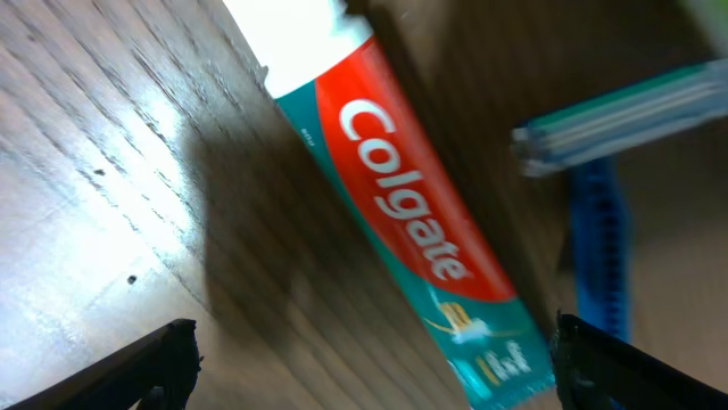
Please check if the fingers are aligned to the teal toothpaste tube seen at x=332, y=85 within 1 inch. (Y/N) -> N.
